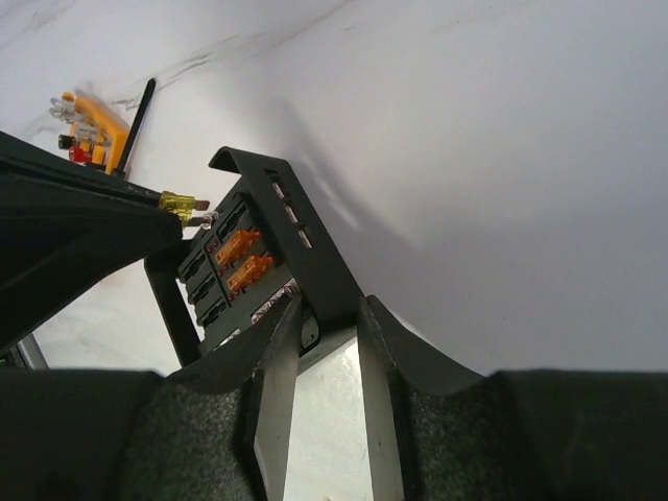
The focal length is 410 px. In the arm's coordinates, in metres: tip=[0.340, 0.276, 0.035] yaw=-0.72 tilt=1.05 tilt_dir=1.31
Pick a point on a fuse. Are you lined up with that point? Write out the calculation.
Fuse: pixel (256, 265)
Spot straight below the gripper: (321, 302)
Offset right in the image: about -0.022 m
Offset up in the image: about 0.014 m
Image right, in the arm's axes = (cos(yaw), sin(yaw)) = (cos(-0.72), sin(-0.72)) = (0.752, -0.659)
Image up, in the arm's axes = (-sin(yaw), cos(yaw)) = (0.659, 0.752)
Move = offset right * image right + offset up * image up = -0.022 * (0.752, -0.659) + 0.014 * (0.659, 0.752) = (-0.007, 0.025) m
Goal = tip + move = (0.340, 0.276) + (-0.007, 0.025) = (0.333, 0.301) m
Distance to move = sqrt((-0.007)^2 + 0.025^2) = 0.026 m
Lined up (within 0.02 m)? 0.026 >= 0.02, so no
